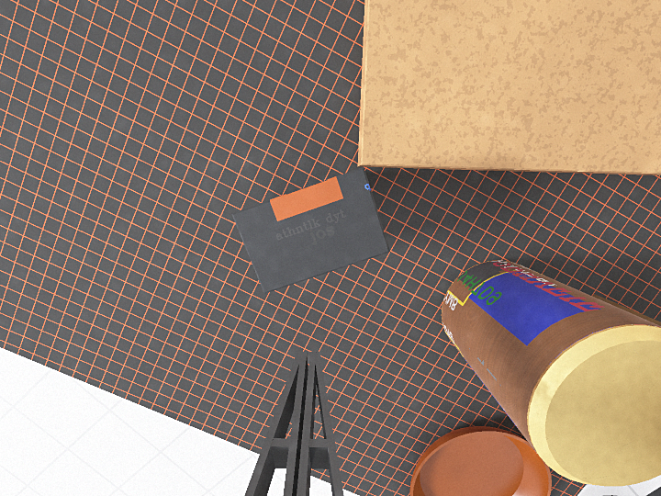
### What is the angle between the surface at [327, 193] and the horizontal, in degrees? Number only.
0

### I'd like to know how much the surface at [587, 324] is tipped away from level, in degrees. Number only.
90

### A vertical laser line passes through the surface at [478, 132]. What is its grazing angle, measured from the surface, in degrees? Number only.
90

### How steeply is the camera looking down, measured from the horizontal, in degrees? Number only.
78

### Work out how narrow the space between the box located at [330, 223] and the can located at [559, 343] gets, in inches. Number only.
3

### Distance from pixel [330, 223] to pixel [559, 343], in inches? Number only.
4

